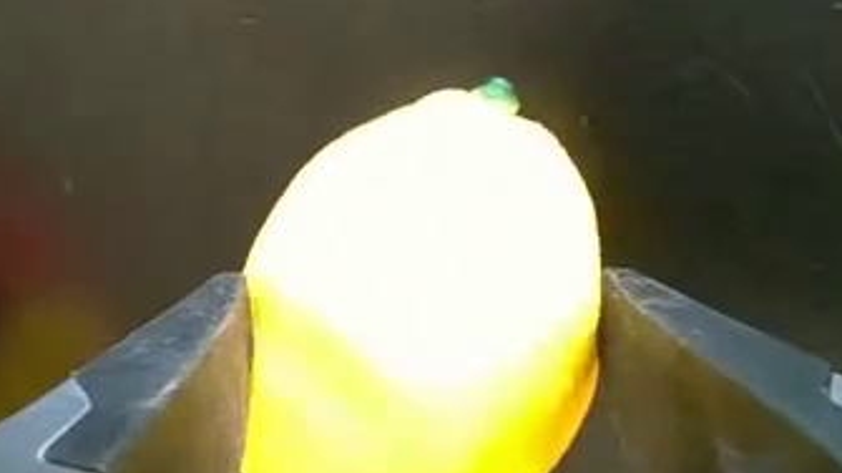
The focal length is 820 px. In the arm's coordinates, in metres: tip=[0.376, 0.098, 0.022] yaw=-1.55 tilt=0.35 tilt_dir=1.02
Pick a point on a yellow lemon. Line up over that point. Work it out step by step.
Yellow lemon: pixel (423, 305)
Going straight down, the gripper lands at: (442, 307)
Error right in the picture: about 0.000 m
Error up in the picture: about 0.004 m
Picture right, in the arm's axes = (cos(yaw), sin(yaw)) = (cos(-1.55), sin(-1.55)) = (0.021, -1.000)
Picture up, in the arm's axes = (-sin(yaw), cos(yaw)) = (1.000, 0.021)
Move = error right * picture right + error up * picture up = 0.000 * (0.021, -1.000) + 0.004 * (1.000, 0.021) = (0.004, 0.000) m
Target = tip + move = (0.376, 0.098) + (0.004, 0.000) = (0.380, 0.098) m
Distance to move = sqrt(0.004^2 + 0.000^2) = 0.004 m
Lined up already (within 0.02 m)? 0.004 < 0.02, so yes
